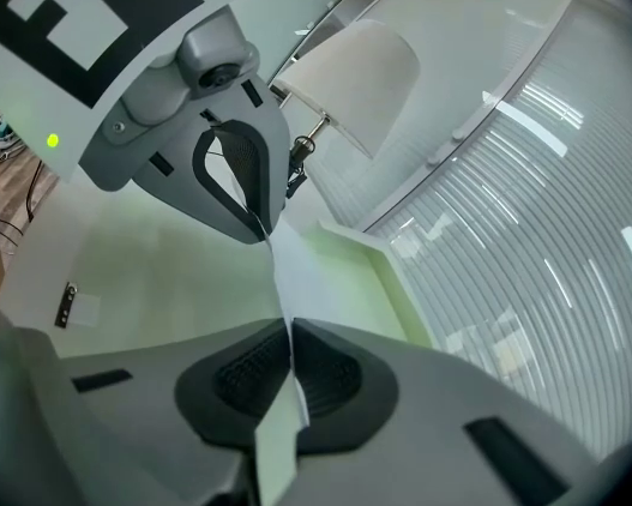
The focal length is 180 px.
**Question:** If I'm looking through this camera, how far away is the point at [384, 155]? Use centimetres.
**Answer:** 44.4 centimetres

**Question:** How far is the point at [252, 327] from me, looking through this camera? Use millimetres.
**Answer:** 99 millimetres

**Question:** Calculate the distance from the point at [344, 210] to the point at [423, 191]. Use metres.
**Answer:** 0.219 metres

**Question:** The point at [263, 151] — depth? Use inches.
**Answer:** 4.0 inches

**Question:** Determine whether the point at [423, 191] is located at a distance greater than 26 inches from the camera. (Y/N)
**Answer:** N

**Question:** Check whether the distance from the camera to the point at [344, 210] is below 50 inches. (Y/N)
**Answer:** Y

